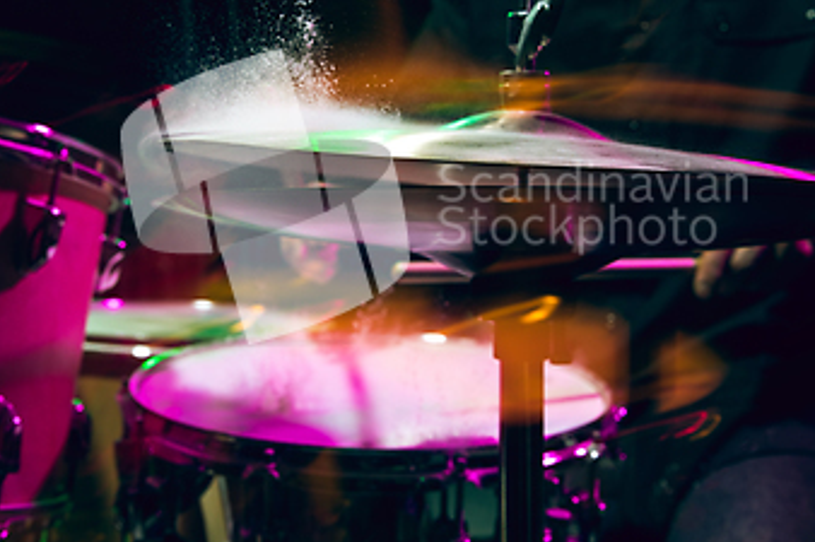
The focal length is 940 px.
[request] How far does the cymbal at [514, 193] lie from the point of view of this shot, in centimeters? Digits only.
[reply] 40.9
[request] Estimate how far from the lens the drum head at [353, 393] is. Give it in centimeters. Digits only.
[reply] 70.2
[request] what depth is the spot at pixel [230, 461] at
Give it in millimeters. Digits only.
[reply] 592
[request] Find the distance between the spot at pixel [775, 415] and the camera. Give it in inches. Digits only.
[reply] 31.7
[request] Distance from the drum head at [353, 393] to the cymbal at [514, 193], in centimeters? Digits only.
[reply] 34.0
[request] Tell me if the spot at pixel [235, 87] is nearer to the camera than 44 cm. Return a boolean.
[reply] False
